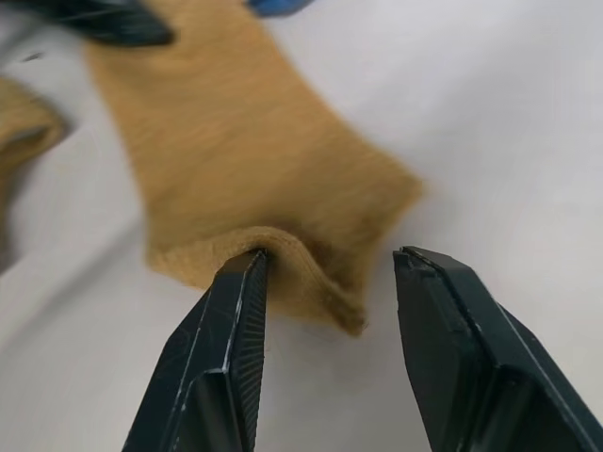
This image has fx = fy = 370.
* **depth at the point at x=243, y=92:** 0.14 m.
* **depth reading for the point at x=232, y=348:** 0.06 m.
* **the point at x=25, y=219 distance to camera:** 0.14 m.
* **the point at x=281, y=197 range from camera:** 0.12 m.
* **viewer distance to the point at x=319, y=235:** 0.10 m.
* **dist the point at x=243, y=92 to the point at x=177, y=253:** 0.07 m.
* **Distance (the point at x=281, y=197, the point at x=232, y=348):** 0.06 m.
